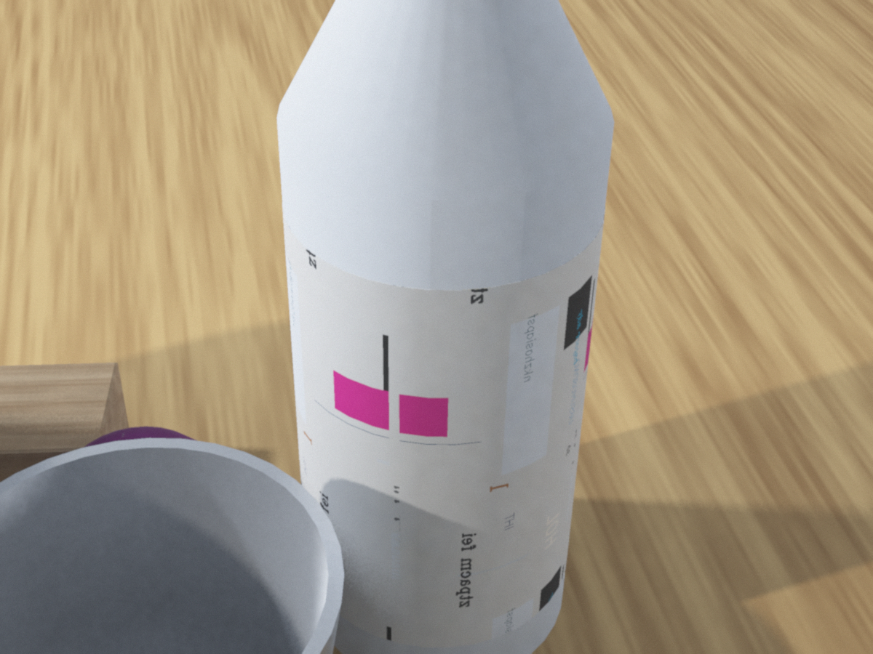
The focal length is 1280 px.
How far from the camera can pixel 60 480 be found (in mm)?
267

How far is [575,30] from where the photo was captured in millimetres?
649

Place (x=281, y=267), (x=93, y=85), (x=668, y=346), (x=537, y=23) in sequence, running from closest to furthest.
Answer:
(x=537, y=23) → (x=668, y=346) → (x=281, y=267) → (x=93, y=85)

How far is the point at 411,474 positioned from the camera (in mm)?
281

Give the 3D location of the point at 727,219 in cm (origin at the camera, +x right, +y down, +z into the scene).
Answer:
(11.5, -4.3, 50.6)

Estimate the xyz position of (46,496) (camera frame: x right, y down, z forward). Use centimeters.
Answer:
(-8.1, 3.5, 26.7)

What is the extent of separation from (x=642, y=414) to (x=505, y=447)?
0.140 m

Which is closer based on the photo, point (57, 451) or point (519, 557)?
point (519, 557)

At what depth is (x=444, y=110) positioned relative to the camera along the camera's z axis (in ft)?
0.774

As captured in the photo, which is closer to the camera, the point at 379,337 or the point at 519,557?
the point at 379,337

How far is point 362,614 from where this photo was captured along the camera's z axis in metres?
0.316

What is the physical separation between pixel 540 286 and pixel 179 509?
0.304ft

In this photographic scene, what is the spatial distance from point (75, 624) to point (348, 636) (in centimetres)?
7.3

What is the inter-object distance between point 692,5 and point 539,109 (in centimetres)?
46.9

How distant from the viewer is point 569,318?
0.270 m

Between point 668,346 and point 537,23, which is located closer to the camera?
point 537,23

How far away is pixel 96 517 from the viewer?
0.903 feet

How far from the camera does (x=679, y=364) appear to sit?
43.1 centimetres

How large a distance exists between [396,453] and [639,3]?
46.0cm

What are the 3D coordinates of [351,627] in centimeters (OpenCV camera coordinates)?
(-2.1, 7.6, 32.2)

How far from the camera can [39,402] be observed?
0.360 metres

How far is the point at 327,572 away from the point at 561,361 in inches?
2.74

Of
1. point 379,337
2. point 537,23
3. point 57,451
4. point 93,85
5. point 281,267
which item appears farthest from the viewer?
point 93,85
